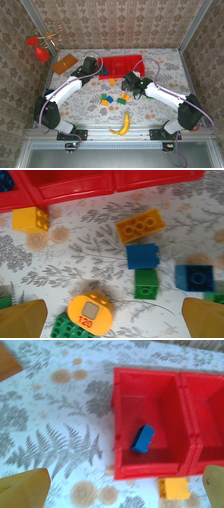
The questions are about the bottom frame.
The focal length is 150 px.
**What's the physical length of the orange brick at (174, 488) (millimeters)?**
About 49 millimeters

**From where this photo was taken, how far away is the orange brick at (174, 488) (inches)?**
About 9.6 inches

